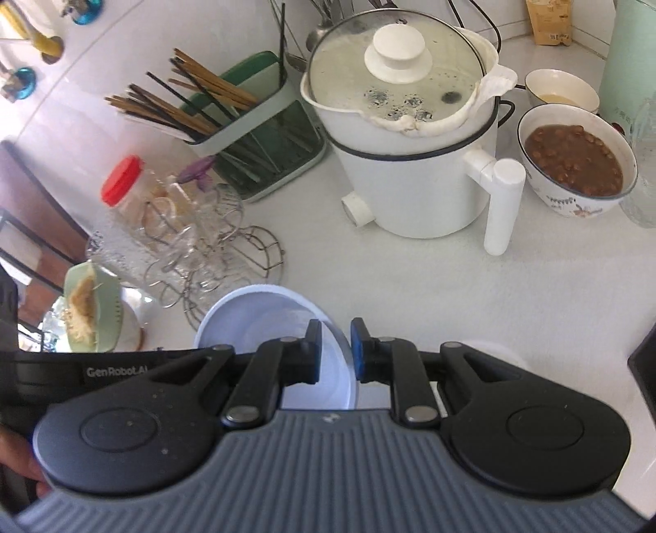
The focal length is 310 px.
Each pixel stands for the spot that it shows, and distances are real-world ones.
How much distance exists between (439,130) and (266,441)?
0.197m

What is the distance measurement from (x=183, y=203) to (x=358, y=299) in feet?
0.754

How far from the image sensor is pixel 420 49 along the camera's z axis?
0.179 metres

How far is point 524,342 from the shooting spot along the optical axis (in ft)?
0.722

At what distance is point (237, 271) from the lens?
29.2 cm

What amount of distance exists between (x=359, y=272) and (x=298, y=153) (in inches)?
7.97

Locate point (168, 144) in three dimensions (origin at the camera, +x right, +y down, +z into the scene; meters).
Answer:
(-0.254, -0.176, 0.393)

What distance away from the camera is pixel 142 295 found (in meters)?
0.425

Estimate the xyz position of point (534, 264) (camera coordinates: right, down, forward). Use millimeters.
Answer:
(194, 5, 247)

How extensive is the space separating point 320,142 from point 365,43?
0.209 metres

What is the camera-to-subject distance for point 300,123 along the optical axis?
0.374m

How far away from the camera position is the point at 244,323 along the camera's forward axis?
0.169 metres

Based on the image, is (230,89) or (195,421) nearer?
(195,421)

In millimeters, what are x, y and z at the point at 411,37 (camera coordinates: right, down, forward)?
(58, -165, 177)

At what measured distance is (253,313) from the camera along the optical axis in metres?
0.168

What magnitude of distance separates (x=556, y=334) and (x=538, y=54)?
548 mm

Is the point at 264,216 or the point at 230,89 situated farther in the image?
the point at 264,216

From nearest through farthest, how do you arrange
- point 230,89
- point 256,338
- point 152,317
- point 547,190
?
1. point 256,338
2. point 547,190
3. point 230,89
4. point 152,317

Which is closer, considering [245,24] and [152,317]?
[245,24]

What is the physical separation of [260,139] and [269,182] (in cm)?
6.8

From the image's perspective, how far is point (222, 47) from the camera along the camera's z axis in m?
0.324

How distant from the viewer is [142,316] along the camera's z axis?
1.329 feet

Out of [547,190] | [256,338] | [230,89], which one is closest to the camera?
[256,338]
